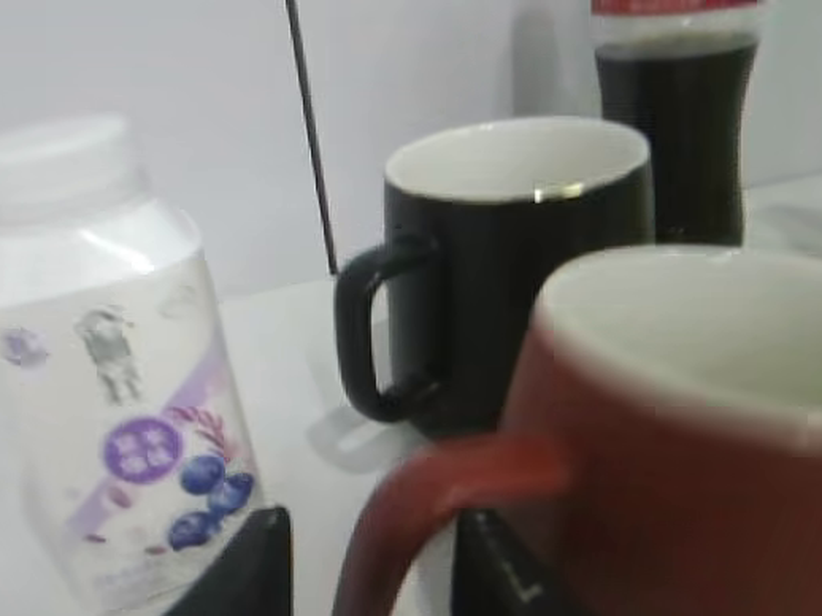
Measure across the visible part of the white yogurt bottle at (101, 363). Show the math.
True size ≈ 5.1 cm
Opposite edges: (9, 394), (219, 324)
Size in pixels = √((219 - 9)² + (394 - 324)²) = 221 px
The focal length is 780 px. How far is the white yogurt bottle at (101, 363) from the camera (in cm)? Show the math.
Distance = focal length × true size / size in pixels = 780 × 5.1 / 221 = 18.0 cm
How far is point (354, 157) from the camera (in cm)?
38.3
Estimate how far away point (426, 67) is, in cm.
37.1
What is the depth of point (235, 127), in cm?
36.3
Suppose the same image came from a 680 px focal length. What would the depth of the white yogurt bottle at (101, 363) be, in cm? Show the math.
Distance = focal length × true size / size in pixels = 680 × 5.1 / 221 = 15.7 cm
